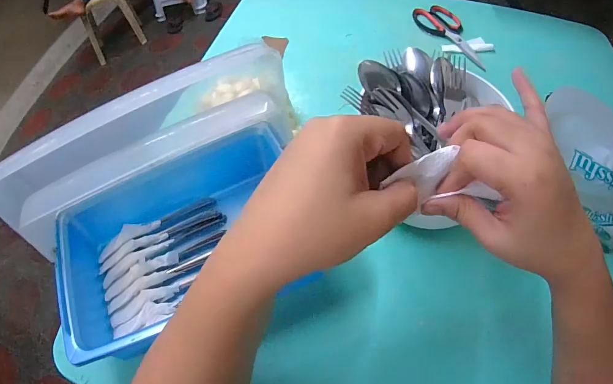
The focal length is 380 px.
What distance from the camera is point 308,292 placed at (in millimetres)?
412

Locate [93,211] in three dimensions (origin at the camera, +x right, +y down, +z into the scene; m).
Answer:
(-0.271, 0.025, 0.424)

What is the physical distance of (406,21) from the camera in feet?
2.24

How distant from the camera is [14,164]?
0.24 metres

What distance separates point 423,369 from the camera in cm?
34.4

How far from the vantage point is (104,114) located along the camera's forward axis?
276 mm

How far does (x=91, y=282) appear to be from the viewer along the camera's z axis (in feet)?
1.28

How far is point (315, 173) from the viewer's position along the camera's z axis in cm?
18.8

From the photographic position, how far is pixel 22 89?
5.822 ft

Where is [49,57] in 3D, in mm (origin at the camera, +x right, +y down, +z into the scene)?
(-1644, -884, 1899)

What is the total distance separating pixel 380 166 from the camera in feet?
0.75
